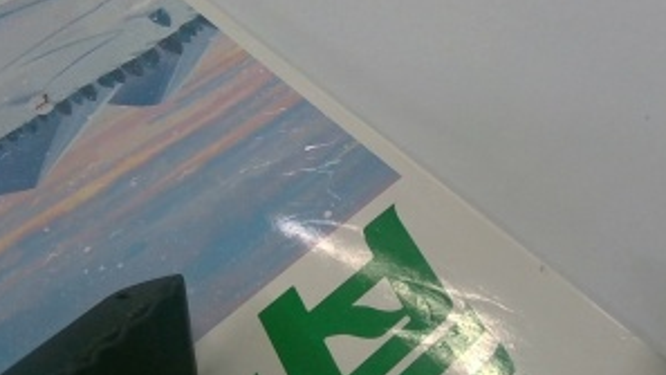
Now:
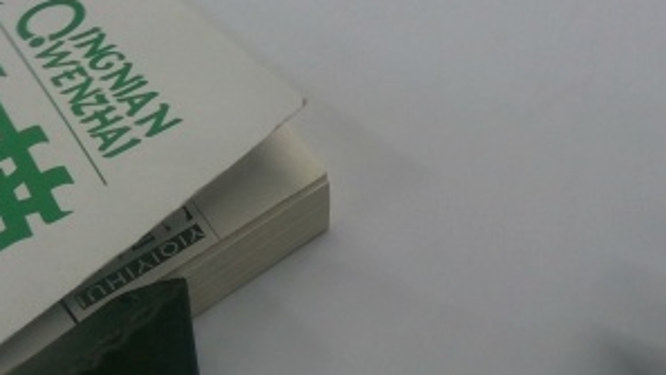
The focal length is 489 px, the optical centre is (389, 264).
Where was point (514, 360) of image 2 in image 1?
out of view
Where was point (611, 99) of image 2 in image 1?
out of view
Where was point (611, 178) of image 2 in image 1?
out of view
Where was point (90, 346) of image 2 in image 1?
on the gripper
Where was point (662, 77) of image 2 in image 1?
out of view
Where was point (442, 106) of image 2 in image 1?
out of view
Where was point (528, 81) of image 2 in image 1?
out of view
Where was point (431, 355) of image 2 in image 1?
out of view
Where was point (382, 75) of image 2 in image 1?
out of view
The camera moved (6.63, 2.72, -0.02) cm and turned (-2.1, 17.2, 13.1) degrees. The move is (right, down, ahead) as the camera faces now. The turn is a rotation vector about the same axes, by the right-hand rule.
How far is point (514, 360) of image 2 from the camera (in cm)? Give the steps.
Same point in image 1: out of view, so can't triangulate
Estimated depth ~ 10.1 cm
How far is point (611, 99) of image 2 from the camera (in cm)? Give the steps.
Same point in image 1: out of view, so can't triangulate
Estimated depth ~ 13.5 cm
